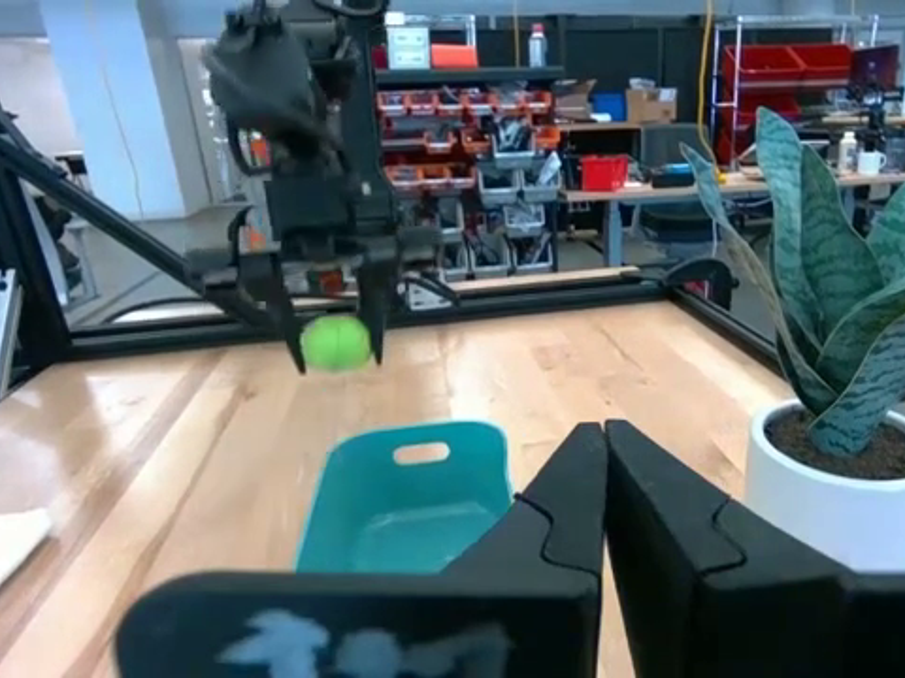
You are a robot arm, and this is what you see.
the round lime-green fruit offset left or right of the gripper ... 15.5 centimeters to the left
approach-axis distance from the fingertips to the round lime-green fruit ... 30.3 centimeters
